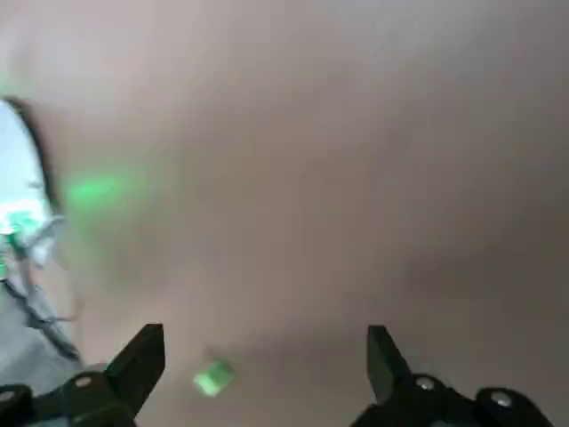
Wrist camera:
1. Project the fingertip-to-green cube vector onto the approach axis: how long is it in cm? Number only.
15.6
